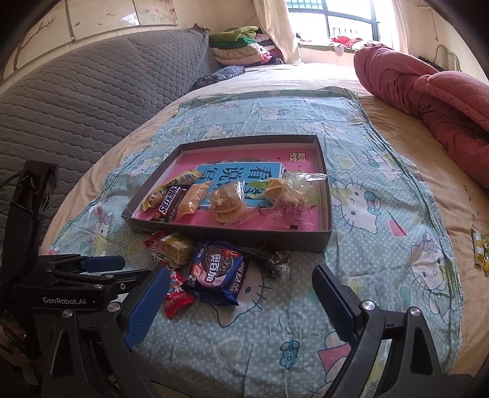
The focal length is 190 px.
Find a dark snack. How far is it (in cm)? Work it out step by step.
Location: (218, 268)
Edge pixels: (190, 266), (243, 279)
Apparent size = √((243 − 190)² + (279 − 266)²) = 55 px
True size ≈ 5.7 cm
Depth = focal length × true size ÷ apparent size = 190 × 5.7 ÷ 55 = 19.7 cm
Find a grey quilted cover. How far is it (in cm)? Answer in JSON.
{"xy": [112, 79], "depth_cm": 53.7}
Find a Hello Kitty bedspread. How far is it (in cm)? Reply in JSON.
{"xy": [277, 344], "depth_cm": 13.9}
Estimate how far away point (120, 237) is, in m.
0.264
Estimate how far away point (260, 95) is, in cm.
60.6
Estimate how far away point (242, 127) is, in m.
0.456
